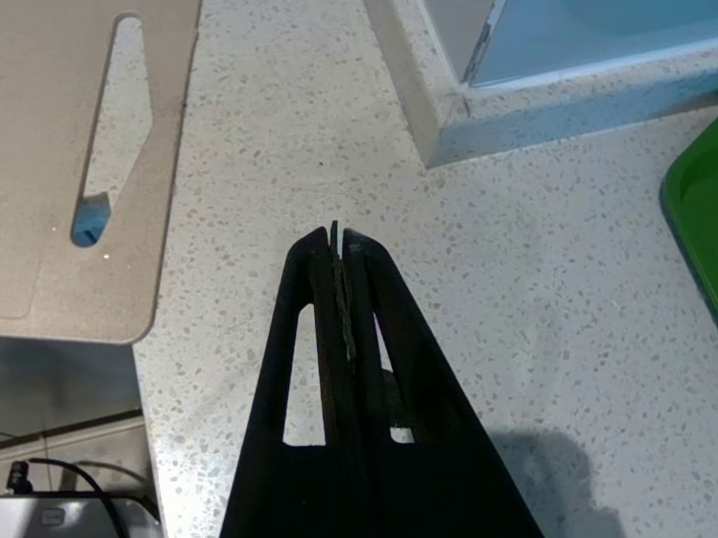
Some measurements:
Query: Looking at this photo, is pixel (5,445) or pixel (641,160) farther from where the picture was taken?
Result: Pixel (5,445).
Query: Which sits closer to the camera, pixel (465,212) or pixel (77,455), in this frame?
Result: Pixel (465,212).
Query: Measure pixel (5,445) to pixel (627,61), straight line. [inches] A rough figure will do.
Result: 45in.
Query: Measure how far pixel (117,12) and pixel (641,160) are from each other. [inches] A rough figure will do.
Result: 12in.
Query: Guess how far pixel (627,61) is from the lens. [inches] A rough figure will do.
Result: 12in.
Query: Compute the norm of the vector from pixel (465,212) to pixel (8,76). [inches] A rough figure will do.
Result: 10in.
Query: I want to know how far pixel (117,12) is from the camera. [inches] A rough figure will do.
Result: 14in.
Query: Is the gap between the camera and pixel (8,76) smaller than 20in? (Y/N)
Result: Y.
